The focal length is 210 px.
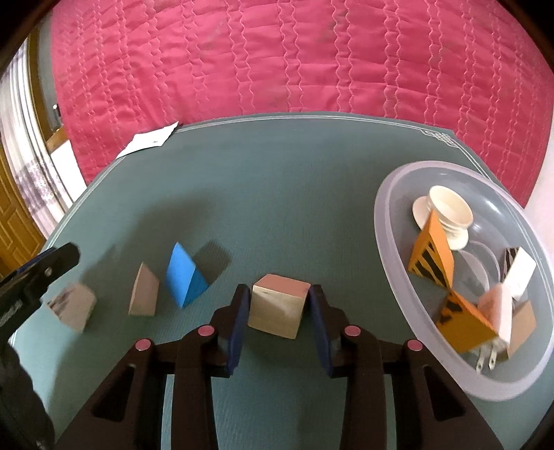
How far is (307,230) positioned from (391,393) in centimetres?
13.4

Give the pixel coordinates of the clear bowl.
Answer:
(391,239)

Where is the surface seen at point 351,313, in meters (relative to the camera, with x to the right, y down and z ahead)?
(0.046, 0.050, 0.121)

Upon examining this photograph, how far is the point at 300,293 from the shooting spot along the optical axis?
0.369ft

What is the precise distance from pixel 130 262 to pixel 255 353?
14.2 cm

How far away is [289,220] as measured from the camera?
0.179 metres

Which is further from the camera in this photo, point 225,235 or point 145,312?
point 225,235

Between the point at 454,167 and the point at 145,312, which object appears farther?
the point at 454,167

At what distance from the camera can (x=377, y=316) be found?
0.117 m

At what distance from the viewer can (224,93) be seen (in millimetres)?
368

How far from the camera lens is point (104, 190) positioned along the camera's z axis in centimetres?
27.3

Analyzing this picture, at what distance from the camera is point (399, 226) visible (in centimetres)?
15.1

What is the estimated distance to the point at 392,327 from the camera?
11.0 cm

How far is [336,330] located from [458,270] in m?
0.132

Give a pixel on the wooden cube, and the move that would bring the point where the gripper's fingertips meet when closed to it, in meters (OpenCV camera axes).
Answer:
(279, 305), offset (0.000, 0.002, -0.019)

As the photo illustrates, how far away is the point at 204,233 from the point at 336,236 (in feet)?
0.363

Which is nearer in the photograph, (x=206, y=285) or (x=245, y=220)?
(x=206, y=285)

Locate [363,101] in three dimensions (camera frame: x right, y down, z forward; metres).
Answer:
(0.171, -0.267, 0.343)

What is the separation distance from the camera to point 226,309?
3.64 inches
